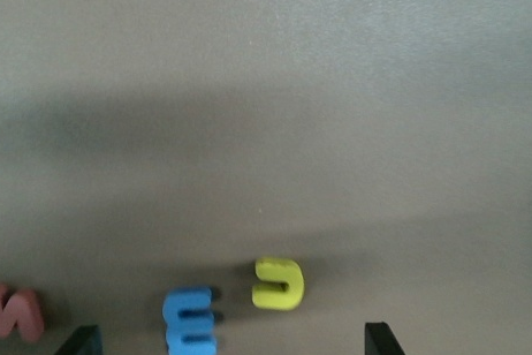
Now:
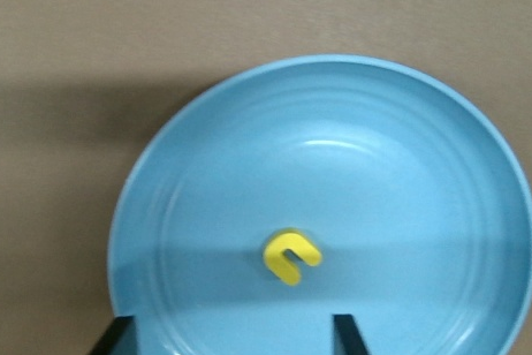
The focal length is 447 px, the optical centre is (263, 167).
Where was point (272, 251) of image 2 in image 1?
out of view
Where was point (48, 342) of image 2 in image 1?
[520, 330]
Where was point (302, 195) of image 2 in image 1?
out of view
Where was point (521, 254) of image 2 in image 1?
out of view
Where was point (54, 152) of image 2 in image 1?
out of view
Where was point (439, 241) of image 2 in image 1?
out of view
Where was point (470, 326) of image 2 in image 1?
out of view
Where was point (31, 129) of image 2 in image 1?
[530, 117]
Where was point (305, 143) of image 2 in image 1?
out of view
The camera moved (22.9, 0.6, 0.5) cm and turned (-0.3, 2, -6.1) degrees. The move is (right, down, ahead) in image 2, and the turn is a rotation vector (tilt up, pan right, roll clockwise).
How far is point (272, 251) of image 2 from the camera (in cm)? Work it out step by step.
Same point in image 1: out of view, so can't triangulate
Estimated depth ~ 21.4 cm
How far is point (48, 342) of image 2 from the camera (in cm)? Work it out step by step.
Same point in image 1: (520, 330)
Lens distortion: small
With the camera's turn undone = (520, 330) rotated by (0.3, -2, 6.1) degrees = (481, 349)
Disparity in x = 481 - 48 = 433 px
Pixels from centre = 481 - 263 = 218 px
Depth = (focal length * move right - pixels from centre * move ahead) / disparity = (447 * 22.9 - 218 * 0.5) / 433 = (10236.3 - 109) / 433 = 10127.3 / 433 = 23.4 cm
